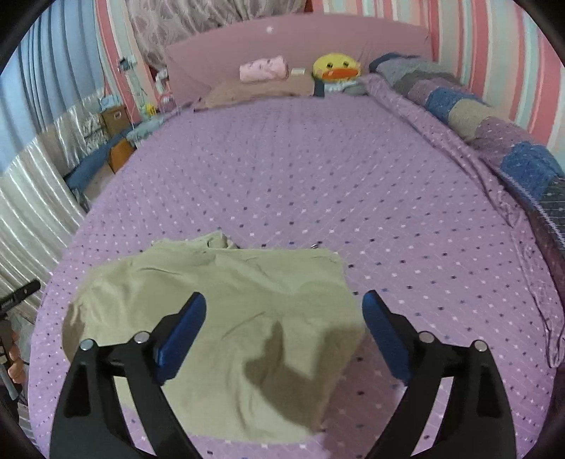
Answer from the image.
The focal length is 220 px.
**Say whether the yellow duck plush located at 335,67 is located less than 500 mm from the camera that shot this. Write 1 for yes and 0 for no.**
0

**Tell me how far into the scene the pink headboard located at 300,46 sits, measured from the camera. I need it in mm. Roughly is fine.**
Looks like 1030 mm.

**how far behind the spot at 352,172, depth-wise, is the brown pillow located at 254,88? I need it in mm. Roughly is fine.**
My estimate is 568 mm.

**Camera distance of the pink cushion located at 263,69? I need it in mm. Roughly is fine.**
1060 mm or so.

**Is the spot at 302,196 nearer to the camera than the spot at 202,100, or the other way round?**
The spot at 302,196 is in front.

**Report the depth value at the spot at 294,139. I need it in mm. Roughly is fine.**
I'd estimate 657 mm.

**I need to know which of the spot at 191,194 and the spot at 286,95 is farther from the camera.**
The spot at 286,95 is further.

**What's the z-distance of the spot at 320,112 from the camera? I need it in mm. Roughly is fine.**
About 814 mm.

